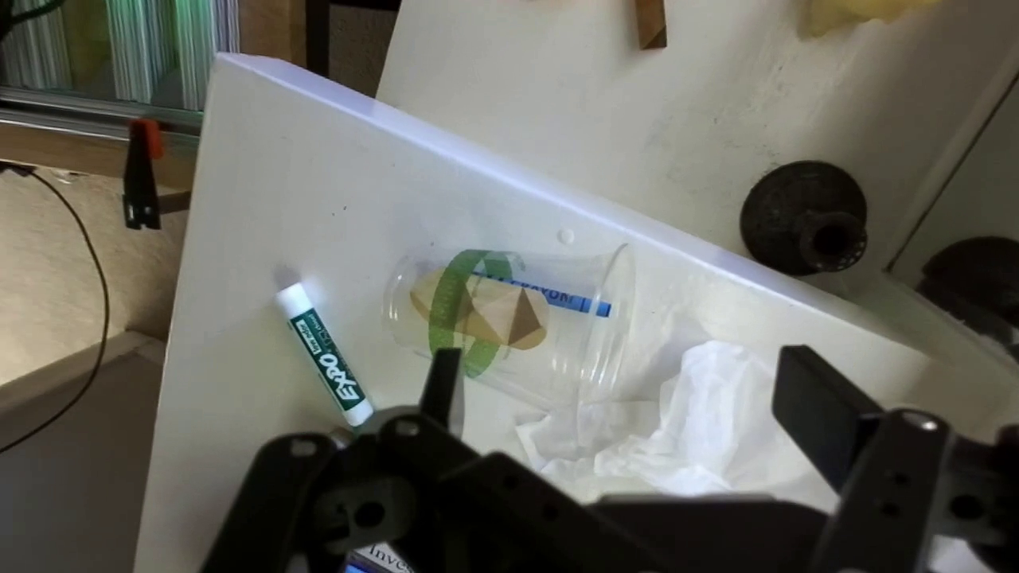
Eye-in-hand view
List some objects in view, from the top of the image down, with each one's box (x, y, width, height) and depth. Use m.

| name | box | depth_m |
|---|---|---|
| black clamp | [122, 119, 69, 110] | 0.566 |
| clear plastic cup | [384, 244, 250, 165] | 0.308 |
| green Expo marker | [275, 283, 99, 144] | 0.351 |
| crumpled white tissue | [517, 341, 263, 160] | 0.301 |

